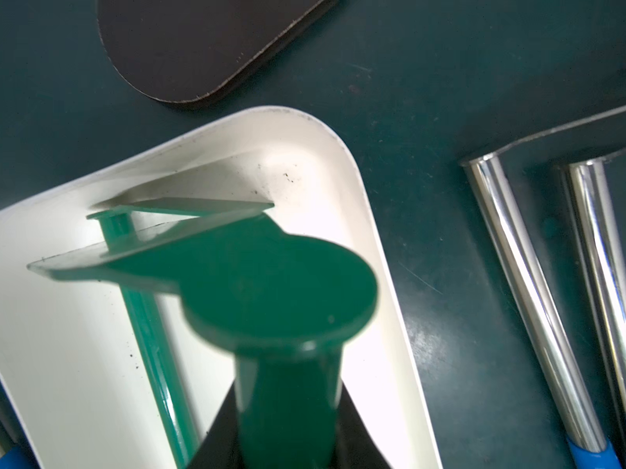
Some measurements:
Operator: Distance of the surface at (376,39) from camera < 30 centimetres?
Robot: Yep.
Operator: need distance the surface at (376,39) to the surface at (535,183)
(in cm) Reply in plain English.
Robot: 16.0 centimetres or so.
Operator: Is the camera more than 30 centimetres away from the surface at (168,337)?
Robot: Nope.
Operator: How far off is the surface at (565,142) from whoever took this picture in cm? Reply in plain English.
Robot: I'd say 21.6 centimetres.
